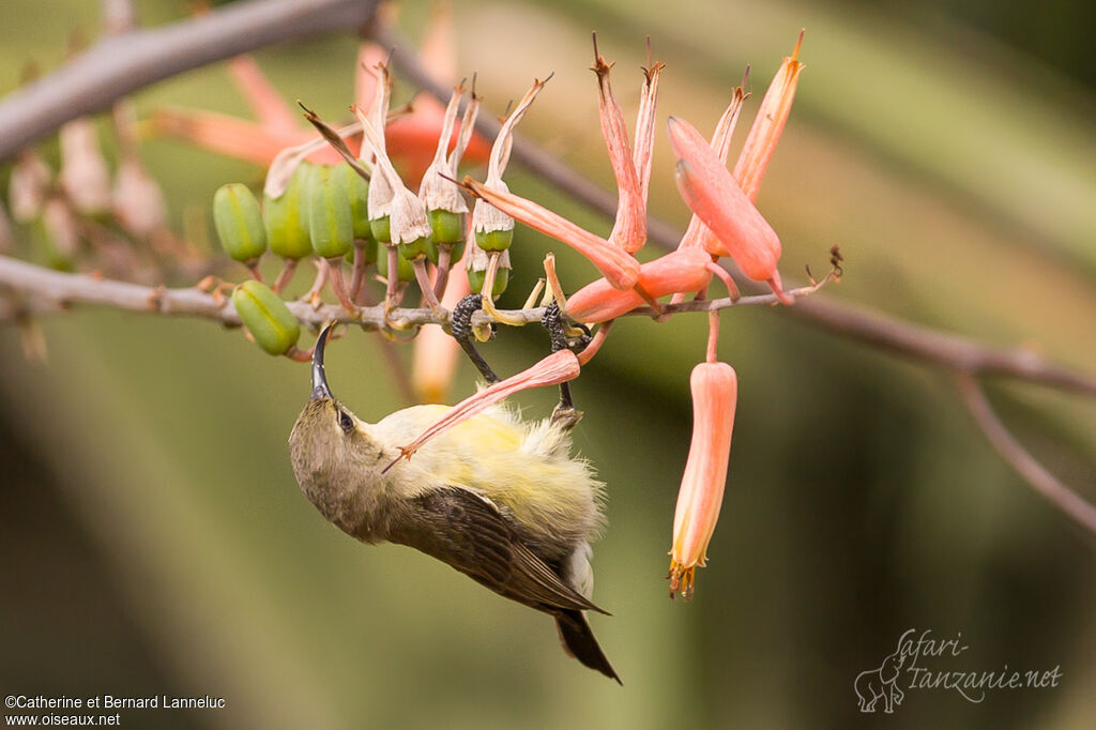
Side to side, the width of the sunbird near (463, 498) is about 4 centimeters.
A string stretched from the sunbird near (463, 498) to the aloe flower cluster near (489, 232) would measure 12 centimeters.
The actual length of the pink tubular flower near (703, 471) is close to 4 centimeters.
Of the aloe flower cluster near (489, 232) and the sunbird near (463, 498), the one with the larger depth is the sunbird.
